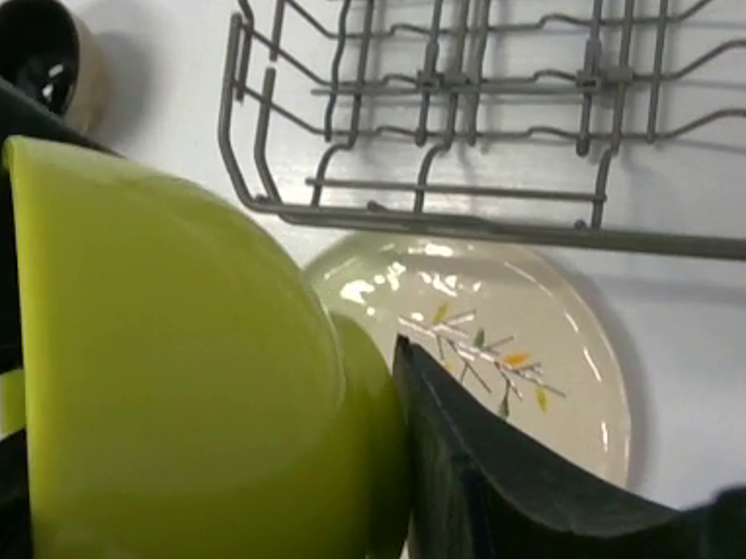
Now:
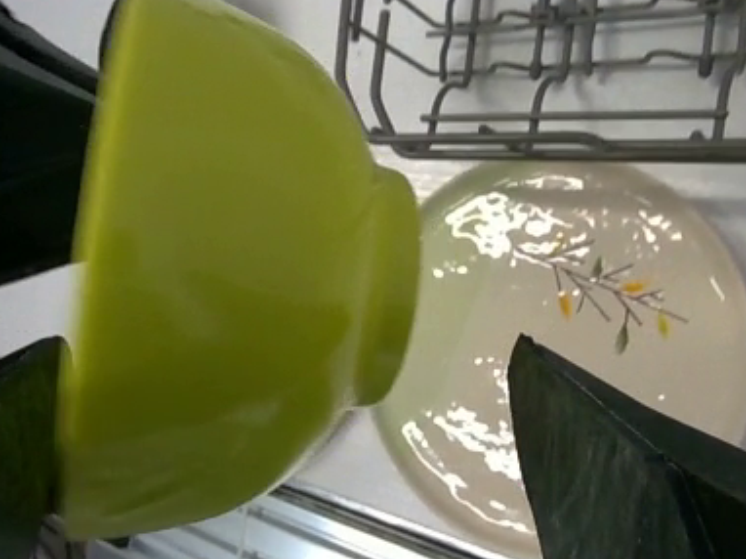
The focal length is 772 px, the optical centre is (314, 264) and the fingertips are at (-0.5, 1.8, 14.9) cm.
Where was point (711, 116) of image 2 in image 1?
[590, 199]
